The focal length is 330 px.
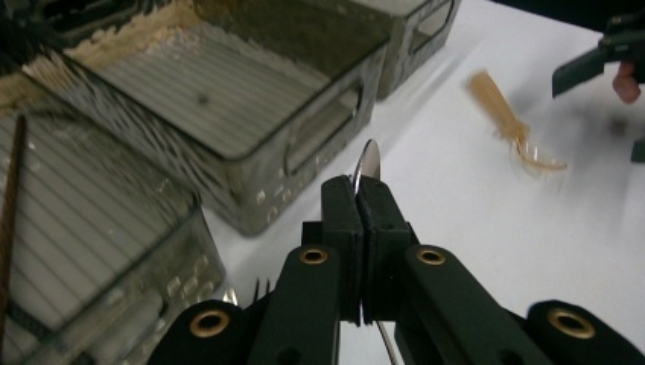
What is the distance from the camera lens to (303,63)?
0.311 meters

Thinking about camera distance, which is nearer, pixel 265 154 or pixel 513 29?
pixel 265 154

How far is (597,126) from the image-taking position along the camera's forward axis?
300 millimetres

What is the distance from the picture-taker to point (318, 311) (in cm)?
5.6

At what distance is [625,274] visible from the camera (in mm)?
212

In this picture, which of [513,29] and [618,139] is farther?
[513,29]

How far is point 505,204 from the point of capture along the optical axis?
0.790 ft

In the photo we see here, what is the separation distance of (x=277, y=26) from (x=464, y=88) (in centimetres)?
18.9

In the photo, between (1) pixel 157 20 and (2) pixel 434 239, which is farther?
(1) pixel 157 20

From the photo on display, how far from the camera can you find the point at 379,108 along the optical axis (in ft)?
0.973

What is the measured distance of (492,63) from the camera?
35.5 centimetres

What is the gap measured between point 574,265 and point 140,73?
0.381 m

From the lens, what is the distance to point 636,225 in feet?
0.773

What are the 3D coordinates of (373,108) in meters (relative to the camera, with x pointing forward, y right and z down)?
(0.273, 0.042, -0.061)

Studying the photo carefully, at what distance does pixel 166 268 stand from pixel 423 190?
0.583ft

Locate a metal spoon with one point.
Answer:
(368,161)

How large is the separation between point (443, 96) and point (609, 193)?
0.500 feet

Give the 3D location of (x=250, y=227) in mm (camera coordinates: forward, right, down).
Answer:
(201, -44, 27)
